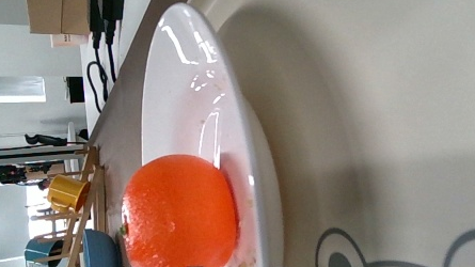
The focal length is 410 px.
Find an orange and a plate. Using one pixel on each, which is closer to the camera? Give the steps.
Orange: at (178, 203), depth: about 21.5 cm
Plate: at (196, 114), depth: about 27.2 cm
Compare the depths: 21.5 < 27.2
Closer to the camera: orange
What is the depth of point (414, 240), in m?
0.135
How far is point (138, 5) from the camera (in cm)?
50.5
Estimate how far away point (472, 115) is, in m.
0.114
